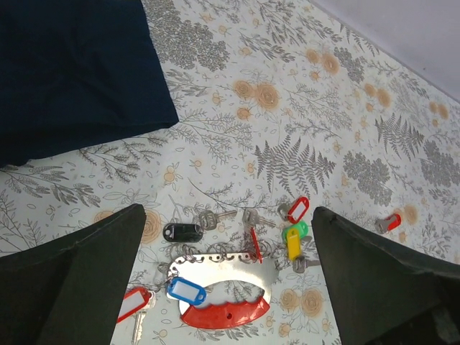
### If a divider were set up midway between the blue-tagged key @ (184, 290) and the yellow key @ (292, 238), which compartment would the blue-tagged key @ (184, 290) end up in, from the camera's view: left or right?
left

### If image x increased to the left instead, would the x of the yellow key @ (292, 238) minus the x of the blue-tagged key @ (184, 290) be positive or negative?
negative

